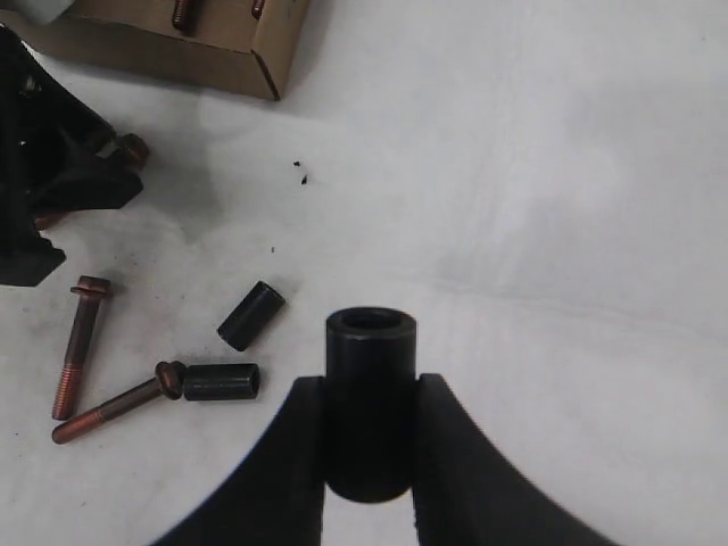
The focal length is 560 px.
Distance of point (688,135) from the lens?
298 millimeters

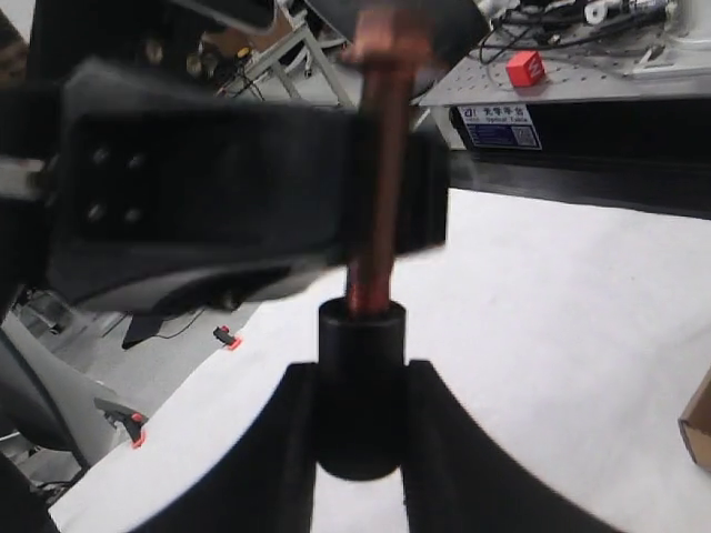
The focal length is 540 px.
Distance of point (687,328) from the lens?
412 millimeters

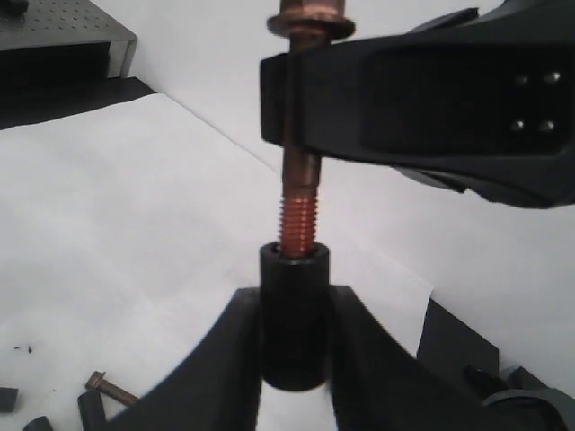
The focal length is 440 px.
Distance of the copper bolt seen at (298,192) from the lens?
103 millimeters

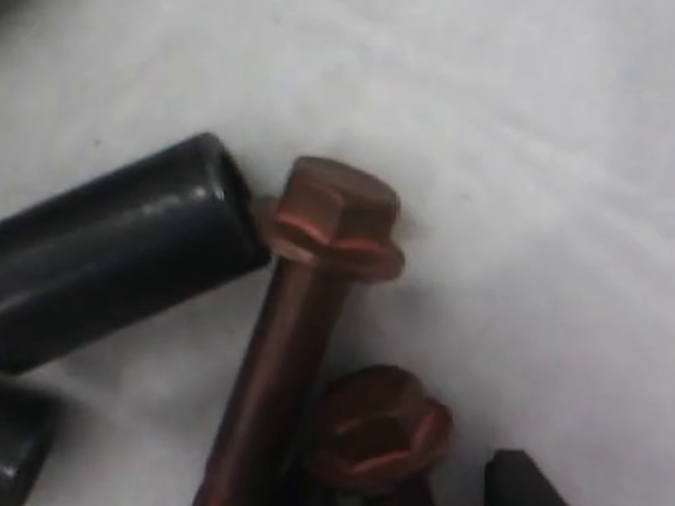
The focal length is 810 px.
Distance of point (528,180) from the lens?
109 millimeters

